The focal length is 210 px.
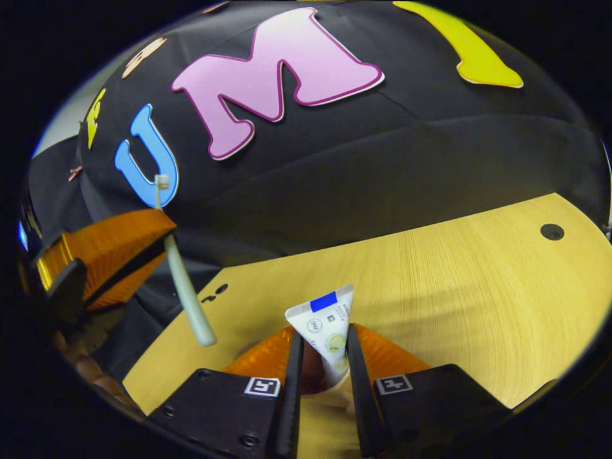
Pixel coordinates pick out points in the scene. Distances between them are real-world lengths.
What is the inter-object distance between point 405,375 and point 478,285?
0.254 meters

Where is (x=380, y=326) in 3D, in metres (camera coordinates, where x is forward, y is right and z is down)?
(0.246, 0.103, 0.155)

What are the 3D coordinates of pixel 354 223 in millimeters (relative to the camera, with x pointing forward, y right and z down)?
(467, 112, -16)

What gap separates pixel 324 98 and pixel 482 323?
1.454 feet

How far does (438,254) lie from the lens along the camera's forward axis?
12.38 inches

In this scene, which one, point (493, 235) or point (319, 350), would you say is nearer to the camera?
point (319, 350)

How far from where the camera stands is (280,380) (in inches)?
2.69

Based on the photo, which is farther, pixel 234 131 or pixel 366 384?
pixel 234 131

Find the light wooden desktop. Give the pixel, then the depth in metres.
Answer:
(452,299), 0.214 metres

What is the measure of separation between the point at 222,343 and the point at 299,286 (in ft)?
0.778

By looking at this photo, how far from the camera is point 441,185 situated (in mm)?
337

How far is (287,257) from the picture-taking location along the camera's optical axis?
2.077 feet

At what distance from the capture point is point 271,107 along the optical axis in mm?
306

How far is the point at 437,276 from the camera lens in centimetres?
27.3

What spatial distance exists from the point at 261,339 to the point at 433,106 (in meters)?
0.567

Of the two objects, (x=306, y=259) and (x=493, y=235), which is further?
(x=306, y=259)

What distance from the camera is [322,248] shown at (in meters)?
0.565

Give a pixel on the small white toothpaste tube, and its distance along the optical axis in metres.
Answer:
(326, 328), 0.112 metres

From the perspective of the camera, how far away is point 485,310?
0.164 m
